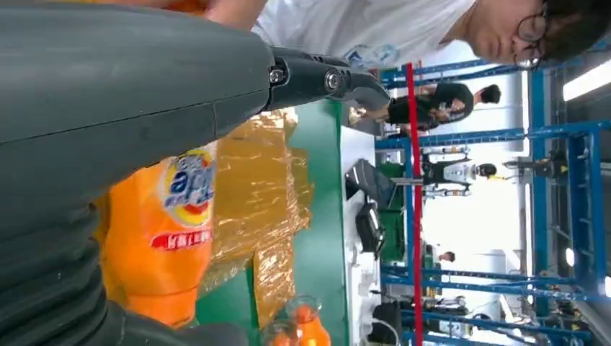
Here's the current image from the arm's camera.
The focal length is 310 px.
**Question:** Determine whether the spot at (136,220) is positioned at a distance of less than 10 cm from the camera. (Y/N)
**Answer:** N.

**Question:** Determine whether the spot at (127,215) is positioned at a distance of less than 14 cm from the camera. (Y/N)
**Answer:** N.

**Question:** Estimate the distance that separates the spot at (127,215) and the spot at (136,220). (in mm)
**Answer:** Somewhere around 7 mm.

